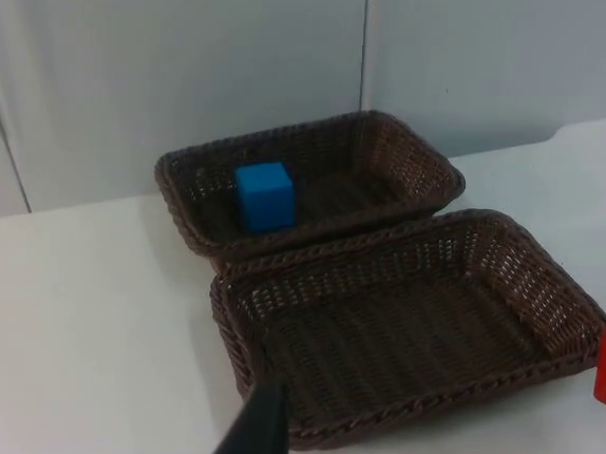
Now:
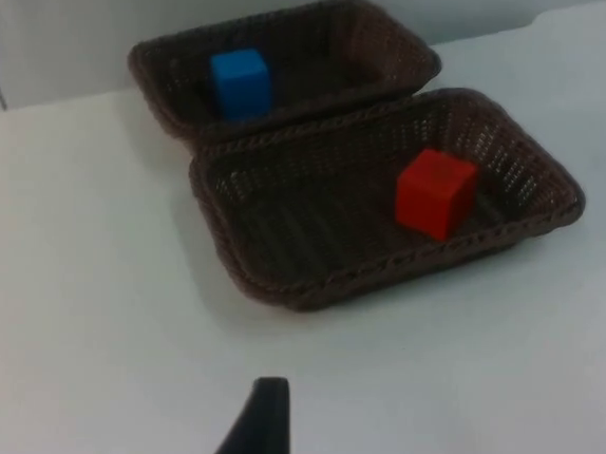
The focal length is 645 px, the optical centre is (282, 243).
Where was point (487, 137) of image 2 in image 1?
[513, 261]
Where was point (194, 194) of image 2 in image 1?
[215, 318]
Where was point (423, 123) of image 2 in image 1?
[448, 243]
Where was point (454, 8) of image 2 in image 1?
[476, 122]
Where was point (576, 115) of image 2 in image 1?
[603, 236]
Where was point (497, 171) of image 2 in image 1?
[525, 297]
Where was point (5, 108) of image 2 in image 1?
[30, 211]
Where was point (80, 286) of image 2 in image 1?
[94, 408]
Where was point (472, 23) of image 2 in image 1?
[493, 136]
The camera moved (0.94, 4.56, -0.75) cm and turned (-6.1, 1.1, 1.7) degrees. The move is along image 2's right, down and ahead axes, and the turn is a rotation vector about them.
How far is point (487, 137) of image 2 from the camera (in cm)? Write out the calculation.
Match in image 1: (513, 261)
Lens distortion: small
Without the rotation = (513, 261) rotated by (6.1, -1.1, -1.7) degrees = (499, 186)
Shift in y = 186 - 137 = 49 px
Pixels from centre = 186 - 243 = -57 px
Depth = (focal length · move down - pixels from centre · move ahead) / shift = (645 · 4.56 - (-57) · (-0.75)) / 49 = (2941.2 - 42.75) / 49 = 2898.45 / 49 = 59.2 cm
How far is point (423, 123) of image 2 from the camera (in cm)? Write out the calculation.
Match in image 1: (448, 243)
Lens distortion: small
Without the rotation = (448, 243) rotated by (6.1, -1.1, -1.7) degrees = (435, 169)
Shift in y = 169 - 123 = 46 px
Pixels from centre = 169 - 243 = -74 px
Depth = (focal length · move down - pixels from centre · move ahead) / shift = (645 · 4.56 - (-74) · (-0.75)) / 46 = (2941.2 - 55.5) / 46 = 2885.7 / 46 = 62.7 cm
